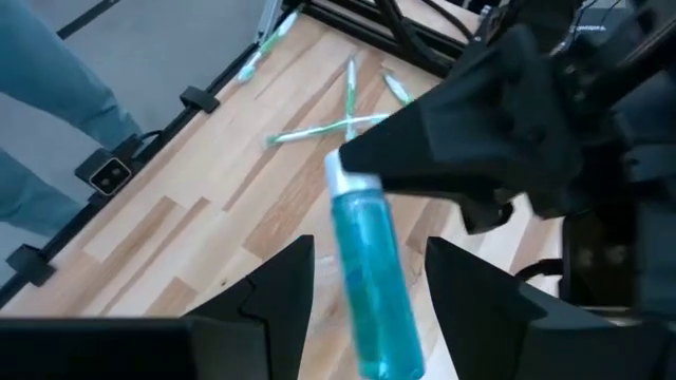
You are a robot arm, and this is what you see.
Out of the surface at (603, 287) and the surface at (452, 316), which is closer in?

The surface at (452, 316)

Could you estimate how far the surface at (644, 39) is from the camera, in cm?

About 9.3 centimeters

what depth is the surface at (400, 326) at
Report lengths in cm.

About 11.9 centimeters

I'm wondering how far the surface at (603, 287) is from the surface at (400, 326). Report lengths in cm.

About 8.9 centimeters

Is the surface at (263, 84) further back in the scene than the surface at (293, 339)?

Yes

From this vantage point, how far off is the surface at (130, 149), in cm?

About 45.8 centimeters

